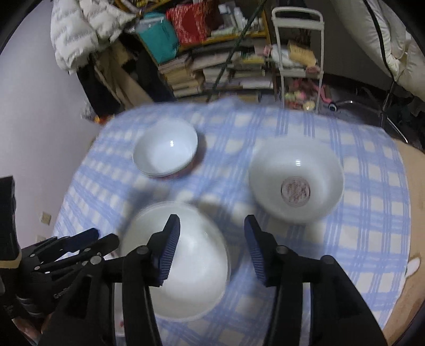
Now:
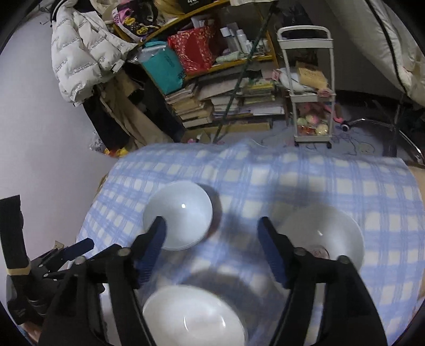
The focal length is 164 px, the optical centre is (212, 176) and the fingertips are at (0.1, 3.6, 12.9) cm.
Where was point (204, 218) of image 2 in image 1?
[190, 151]
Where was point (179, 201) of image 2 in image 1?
[167, 138]
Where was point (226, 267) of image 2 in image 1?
[210, 195]
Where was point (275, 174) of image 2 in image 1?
[257, 119]
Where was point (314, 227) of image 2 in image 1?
[292, 157]
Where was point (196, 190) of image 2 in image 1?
[184, 128]
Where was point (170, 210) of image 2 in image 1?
[158, 148]
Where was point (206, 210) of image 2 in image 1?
[191, 144]
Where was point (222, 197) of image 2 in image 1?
[208, 137]
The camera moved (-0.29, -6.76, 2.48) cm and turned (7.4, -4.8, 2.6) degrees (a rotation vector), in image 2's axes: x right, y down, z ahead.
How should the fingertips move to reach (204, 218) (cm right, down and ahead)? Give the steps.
Same point in image 1: (190, 151)
Lens distortion: small
With the camera's turn undone = (190, 151) rotated by (-7.4, 4.8, -2.6) degrees = (203, 173)
Parallax in y = 173 - 218 = -45 px
Pixels from centre = 173 - 176 = -3 px
Depth = (focal length * move down - pixels from centre * move ahead) / parallax = (164 * (-6.76) - (-3) * 2.48) / (-45) = (-1108.64 - (-7.44)) / (-45) = -1101.2 / (-45) = 24.5 cm
Right of the camera: about -1.1 cm
Down from the camera: about 6.4 cm
Offset = (right, down, depth) - fingertips = (-1.1, 6.4, 24.5) - (0.1, 3.6, 12.9) = (-1.2, 2.8, 11.6) cm
Between the fingers? no
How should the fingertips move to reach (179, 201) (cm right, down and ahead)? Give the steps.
Same point in image 1: (167, 138)
Lens distortion: small
With the camera's turn undone = (167, 138) rotated by (-7.4, 4.8, -2.6) degrees = (181, 162)
Parallax in y = 162 - 201 = -39 px
Pixels from centre = 162 - 176 = -14 px
Depth = (focal length * move down - pixels from centre * move ahead) / parallax = (164 * (-6.76) - (-14) * 2.48) / (-39) = (-1108.64 - (-34.72)) / (-39) = -1073.92 / (-39) = 27.5 cm
Right of the camera = (x - centre x) * depth / focal length = (179 - 212) * 27.5 / 164 = -5.5 cm
Down from the camera = (y - centre y) * depth / focal length = (201 - 176) * 27.5 / 164 = 4.2 cm
Offset = (right, down, depth) - fingertips = (-5.5, 4.2, 27.5) - (0.1, 3.6, 12.9) = (-5.6, 0.6, 14.6) cm
Between the fingers? no
